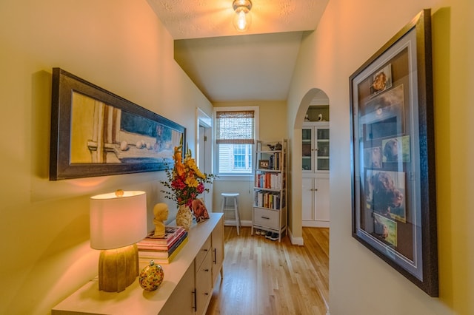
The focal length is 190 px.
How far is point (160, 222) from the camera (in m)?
1.312
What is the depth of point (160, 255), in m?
1.152
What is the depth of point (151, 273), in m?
0.902
